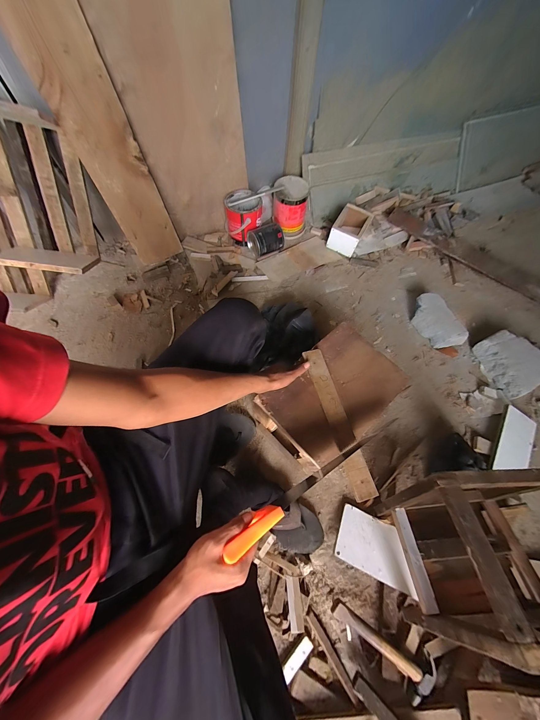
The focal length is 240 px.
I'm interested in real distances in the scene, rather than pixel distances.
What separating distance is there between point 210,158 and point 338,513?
1260mm

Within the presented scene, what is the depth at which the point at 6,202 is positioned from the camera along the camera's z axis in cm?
79.1

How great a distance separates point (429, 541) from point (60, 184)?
61.83 inches

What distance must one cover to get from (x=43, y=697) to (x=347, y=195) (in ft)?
5.17

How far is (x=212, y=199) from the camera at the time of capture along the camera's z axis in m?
1.03

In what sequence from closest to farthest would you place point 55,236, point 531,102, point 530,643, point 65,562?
point 65,562
point 530,643
point 55,236
point 531,102

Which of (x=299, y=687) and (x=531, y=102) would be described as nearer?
(x=299, y=687)

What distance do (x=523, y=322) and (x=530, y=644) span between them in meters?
1.09

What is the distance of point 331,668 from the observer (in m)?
0.54

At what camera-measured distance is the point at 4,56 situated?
0.61 m

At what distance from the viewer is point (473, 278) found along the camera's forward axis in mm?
1037

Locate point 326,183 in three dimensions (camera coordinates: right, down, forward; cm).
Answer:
(26.0, -81.1, 111.7)

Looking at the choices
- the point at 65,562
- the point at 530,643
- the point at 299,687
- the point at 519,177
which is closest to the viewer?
the point at 65,562

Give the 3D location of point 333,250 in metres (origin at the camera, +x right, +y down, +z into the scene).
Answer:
(0.281, -0.486, 1.081)

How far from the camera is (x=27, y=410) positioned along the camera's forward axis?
8.20 inches

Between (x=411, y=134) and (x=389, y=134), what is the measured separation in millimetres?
140

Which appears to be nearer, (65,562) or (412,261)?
(65,562)

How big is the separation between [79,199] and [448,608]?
1460 mm

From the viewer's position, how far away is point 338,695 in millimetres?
510

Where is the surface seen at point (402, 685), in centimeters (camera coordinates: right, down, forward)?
(27.5, 67.4, 50.3)

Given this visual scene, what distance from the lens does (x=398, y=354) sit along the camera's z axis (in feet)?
2.86

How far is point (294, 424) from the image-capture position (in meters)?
0.53

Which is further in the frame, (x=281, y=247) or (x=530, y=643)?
(x=281, y=247)
